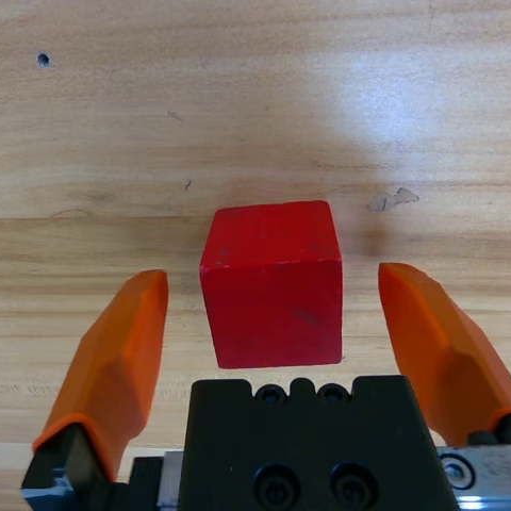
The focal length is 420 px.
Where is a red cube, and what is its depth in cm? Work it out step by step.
Location: (273, 283)
Edge pixels: (201, 288), (342, 281)
Apparent span = √((342 - 201)² + (288 - 281)²) = 141 px
Actual span ≈ 3.7 cm
Depth = focal length × actual span / apparent span = 420 × 3.7 / 141 = 11.0 cm
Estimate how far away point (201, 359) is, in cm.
19.1
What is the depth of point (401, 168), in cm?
14.0
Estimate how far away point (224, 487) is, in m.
0.06
